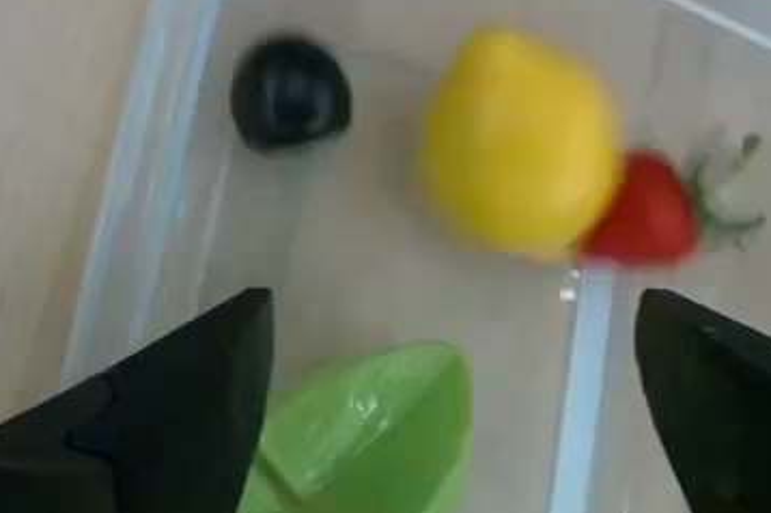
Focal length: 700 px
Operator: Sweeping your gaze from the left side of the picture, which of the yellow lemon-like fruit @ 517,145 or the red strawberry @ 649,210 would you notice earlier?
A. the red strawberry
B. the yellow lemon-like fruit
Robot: B.
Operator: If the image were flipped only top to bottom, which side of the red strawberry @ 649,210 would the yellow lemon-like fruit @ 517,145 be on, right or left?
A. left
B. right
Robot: A.
